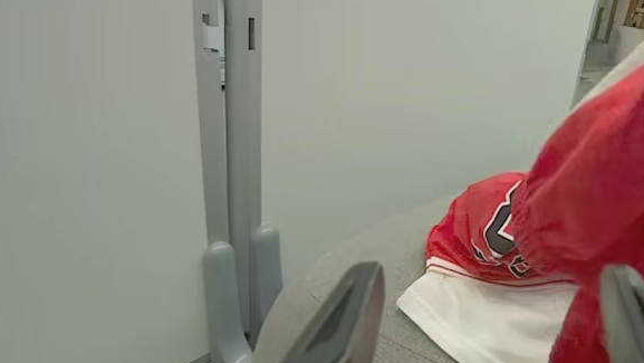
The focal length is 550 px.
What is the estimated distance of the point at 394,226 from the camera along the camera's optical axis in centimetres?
46.8

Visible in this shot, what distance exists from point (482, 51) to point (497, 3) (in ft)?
0.272

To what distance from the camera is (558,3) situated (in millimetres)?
1099

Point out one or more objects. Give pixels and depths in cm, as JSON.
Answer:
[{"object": "jersey", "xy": [476, 223], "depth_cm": 39.7}]

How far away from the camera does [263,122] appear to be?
2.285 ft

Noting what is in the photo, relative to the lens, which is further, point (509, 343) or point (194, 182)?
point (194, 182)

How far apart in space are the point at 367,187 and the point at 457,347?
1.731 ft

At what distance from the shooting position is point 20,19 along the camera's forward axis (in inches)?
19.99

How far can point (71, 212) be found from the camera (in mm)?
578

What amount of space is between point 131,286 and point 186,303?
0.075 m

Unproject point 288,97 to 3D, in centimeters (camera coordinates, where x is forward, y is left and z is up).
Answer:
(71.1, 3.5, 9.9)

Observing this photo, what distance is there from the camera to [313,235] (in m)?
0.808

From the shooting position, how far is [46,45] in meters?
0.524

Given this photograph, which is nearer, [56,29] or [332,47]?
[56,29]

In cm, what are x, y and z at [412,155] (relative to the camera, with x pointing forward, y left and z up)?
(91.5, -14.9, 4.4)

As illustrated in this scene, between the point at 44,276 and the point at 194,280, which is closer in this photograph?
the point at 44,276

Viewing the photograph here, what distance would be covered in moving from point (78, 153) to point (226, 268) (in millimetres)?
209

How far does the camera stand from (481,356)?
13.15 inches
